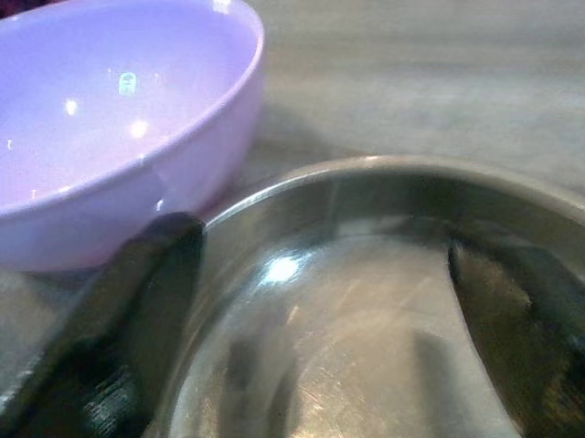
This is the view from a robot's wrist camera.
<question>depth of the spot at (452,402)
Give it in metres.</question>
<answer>About 0.105 metres.</answer>
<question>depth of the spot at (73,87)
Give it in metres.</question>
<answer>About 0.185 metres.</answer>
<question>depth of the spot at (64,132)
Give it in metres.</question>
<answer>About 0.183 metres.</answer>
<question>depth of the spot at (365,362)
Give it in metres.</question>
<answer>About 0.115 metres.</answer>
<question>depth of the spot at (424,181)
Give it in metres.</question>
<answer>About 0.129 metres.</answer>
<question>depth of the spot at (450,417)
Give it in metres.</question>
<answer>About 0.103 metres.</answer>
